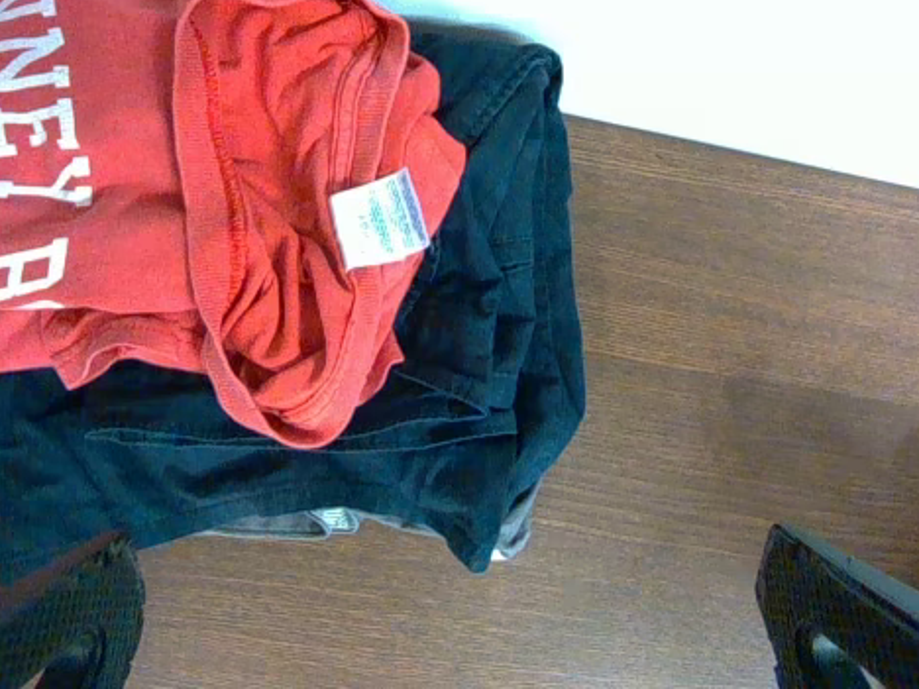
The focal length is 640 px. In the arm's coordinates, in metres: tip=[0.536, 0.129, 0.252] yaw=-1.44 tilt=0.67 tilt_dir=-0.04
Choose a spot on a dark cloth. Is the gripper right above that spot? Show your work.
Dark cloth: pixel (124, 454)
Spot straight below the gripper: (392, 497)
Gap right in the picture ~ -0.120 m
Gap up in the picture ~ 0.018 m
Picture right, in the arm's axes = (cos(yaw), sin(yaw)) = (cos(-1.44), sin(-1.44)) = (0.130, -0.991)
Picture up, in the arm's axes = (-sin(yaw), cos(yaw)) = (0.991, 0.130)
Move = gap right * picture right + gap up * picture up = -0.120 * (0.130, -0.991) + 0.018 * (0.991, 0.130) = (0.002, 0.121) m
Goal = tip + move = (0.536, 0.129) + (0.002, 0.121) = (0.538, 0.250) m
Length of the move = sqrt(0.002**2 + 0.121**2) = 0.121 m
Lined up (within 0.02 m)? 0.121 >= 0.02, so no
